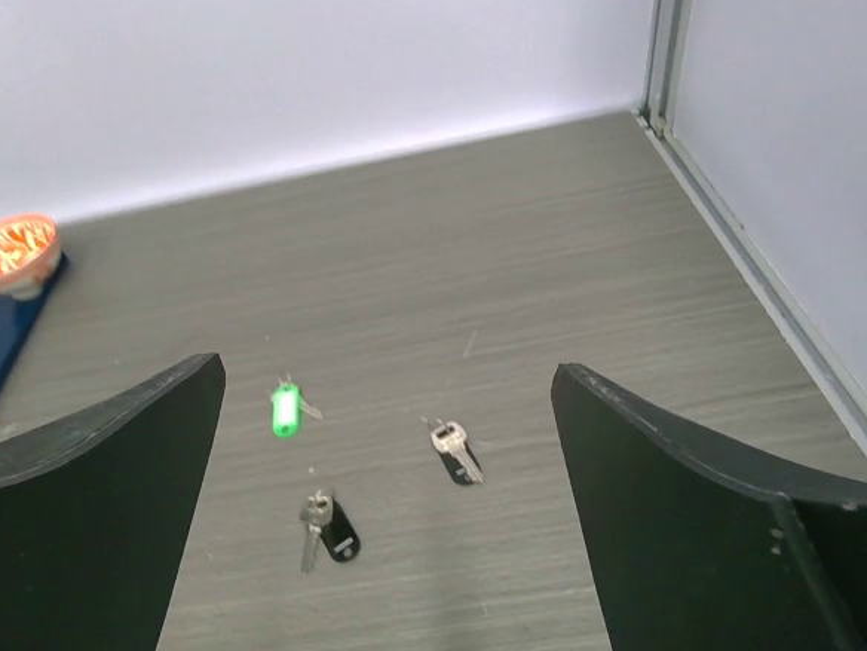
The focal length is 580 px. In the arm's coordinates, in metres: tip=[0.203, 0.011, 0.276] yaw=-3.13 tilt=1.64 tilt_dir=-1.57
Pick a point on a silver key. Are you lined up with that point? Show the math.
Silver key: at (449, 439)
Spot straight below the gripper: (486, 648)
Error right in the image ≈ -0.012 m
Error up in the image ≈ 0.137 m
Image right, in the arm's axes = (cos(yaw), sin(yaw)) = (cos(-3.13), sin(-3.13)) = (-1.000, -0.012)
Image up, in the arm's axes = (-sin(yaw), cos(yaw)) = (0.012, -1.000)
Move = error right × image right + error up × image up = -0.012 × (-1.000, -0.012) + 0.137 × (0.012, -1.000) = (0.014, -0.137) m
New position = tip + move = (0.203, 0.011) + (0.014, -0.137) = (0.217, -0.126) m
Distance to move = √(0.014² + (-0.137)²) = 0.138 m
Lined up (within 0.02 m)? 0.138 ≥ 0.02, so no
